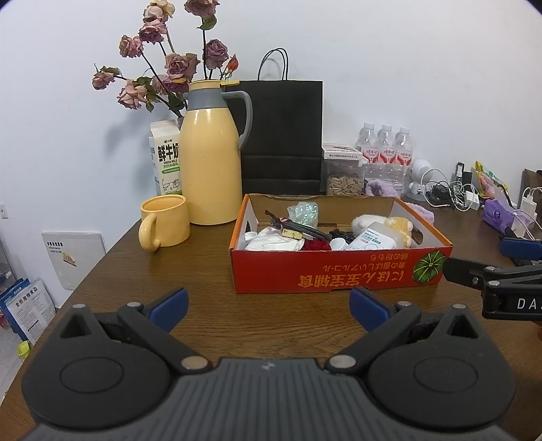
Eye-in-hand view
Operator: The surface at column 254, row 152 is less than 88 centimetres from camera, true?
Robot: Yep
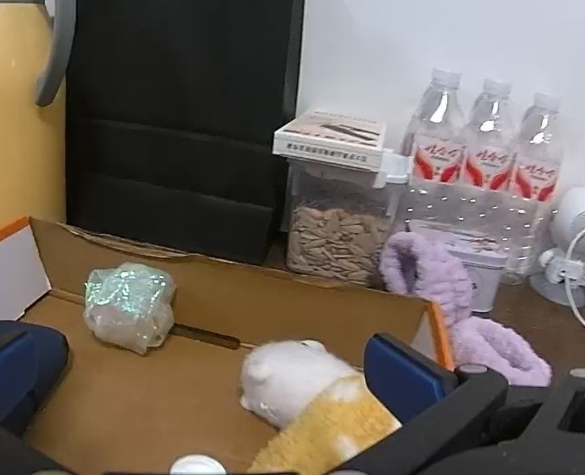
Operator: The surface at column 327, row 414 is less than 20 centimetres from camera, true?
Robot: Nope
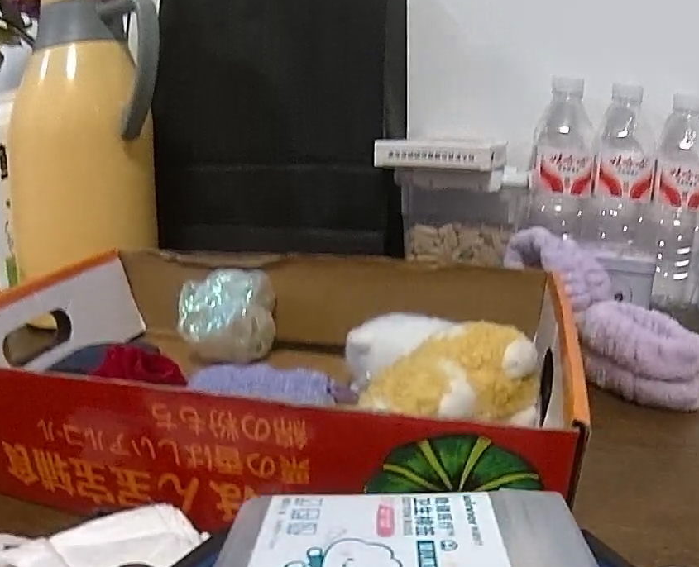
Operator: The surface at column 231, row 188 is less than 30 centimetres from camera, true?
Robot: Nope
